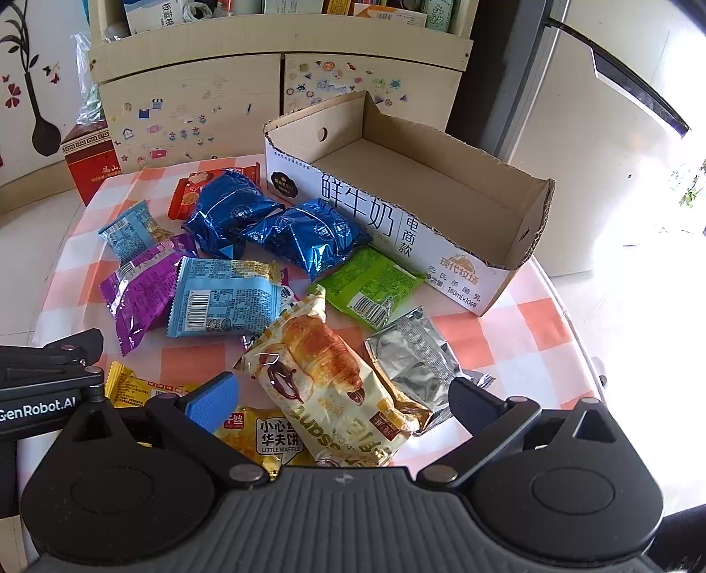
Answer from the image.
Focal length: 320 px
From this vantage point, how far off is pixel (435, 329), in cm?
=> 23.8 centimeters.
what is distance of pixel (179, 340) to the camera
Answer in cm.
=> 24.4 centimeters.
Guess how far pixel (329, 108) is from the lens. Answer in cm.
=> 36.4 centimeters.
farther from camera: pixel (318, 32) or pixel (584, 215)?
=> Pixel (584, 215).
